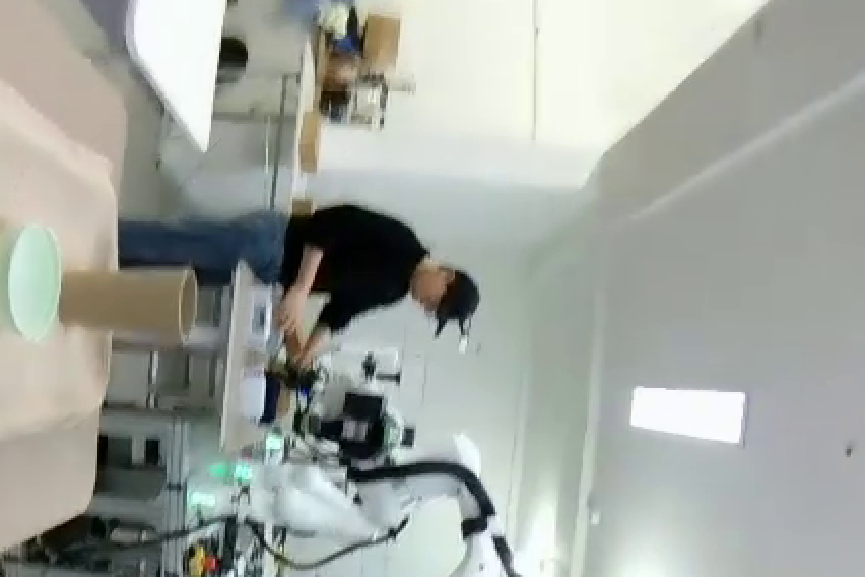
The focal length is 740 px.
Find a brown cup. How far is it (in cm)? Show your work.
Pixel: (130, 299)
Endpoints: (127, 271), (127, 334)
Apparent span = 334 − 271 = 63 px
True span ≈ 7.4 cm
Depth = focal length × true span ÷ apparent span = 740 × 7.4 ÷ 63 = 86.9 cm
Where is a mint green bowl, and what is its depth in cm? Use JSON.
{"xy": [19, 281], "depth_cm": 63.6}
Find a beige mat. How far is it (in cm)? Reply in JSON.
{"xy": [9, 387], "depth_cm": 71.5}
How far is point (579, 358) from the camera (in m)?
4.023
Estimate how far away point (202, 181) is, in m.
4.071
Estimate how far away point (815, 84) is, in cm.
187.1
